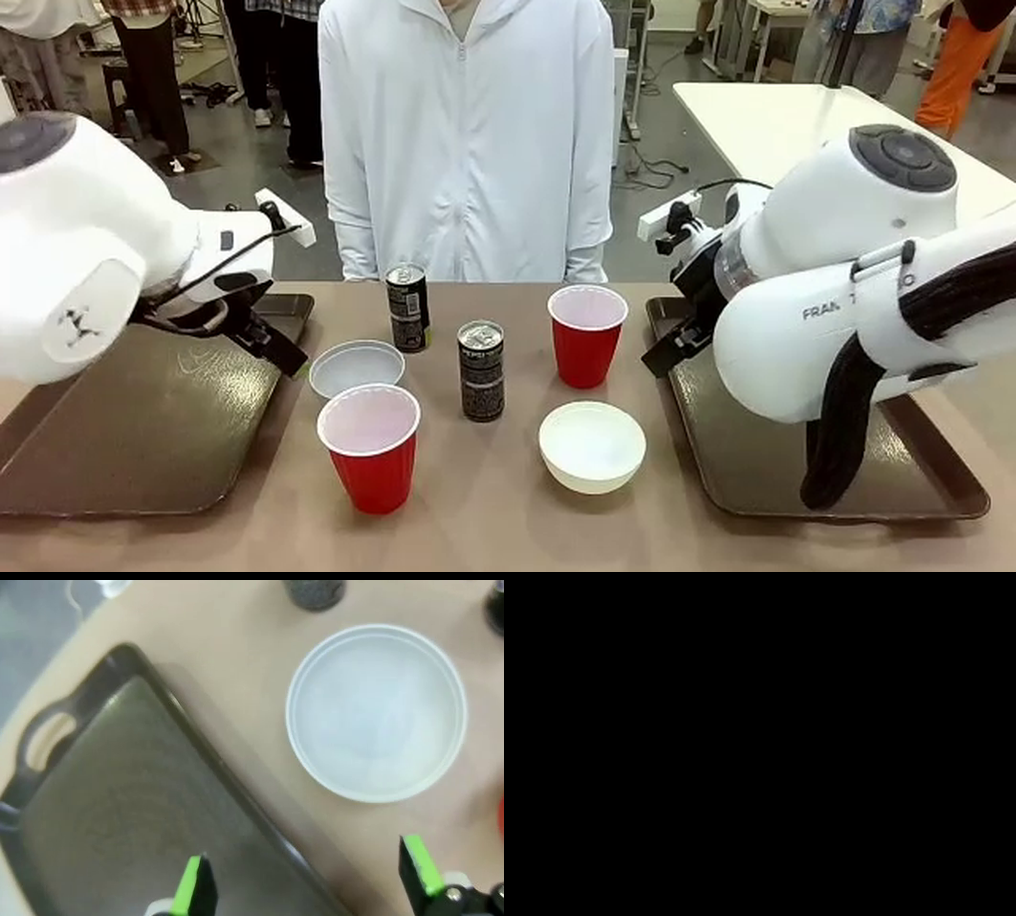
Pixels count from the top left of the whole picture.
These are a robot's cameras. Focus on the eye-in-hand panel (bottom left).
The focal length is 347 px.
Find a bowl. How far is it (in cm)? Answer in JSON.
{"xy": [377, 712], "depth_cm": 24.6}
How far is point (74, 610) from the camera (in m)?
1.535
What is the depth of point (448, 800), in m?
0.230
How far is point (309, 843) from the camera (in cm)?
24.4
